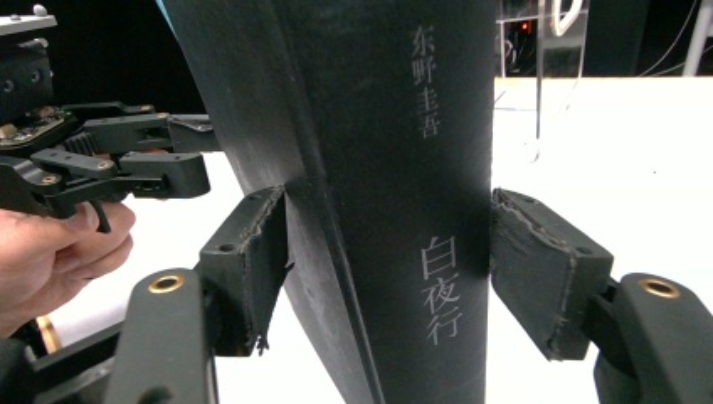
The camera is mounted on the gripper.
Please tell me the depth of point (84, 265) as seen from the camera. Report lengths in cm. 23.6cm.
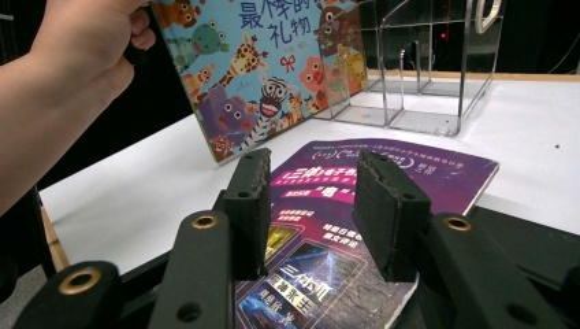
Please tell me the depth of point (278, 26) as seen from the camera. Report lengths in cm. 37.8cm.
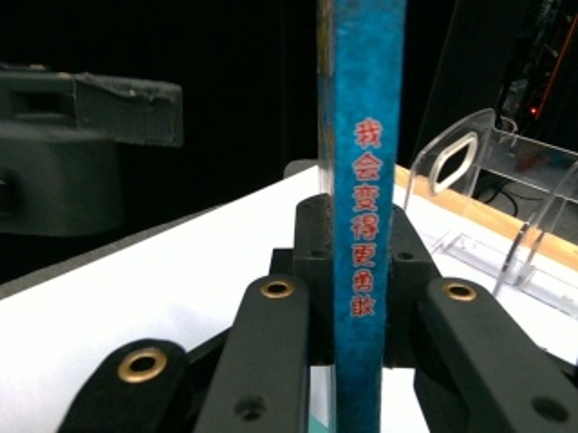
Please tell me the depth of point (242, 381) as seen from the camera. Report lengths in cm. 5.3cm.
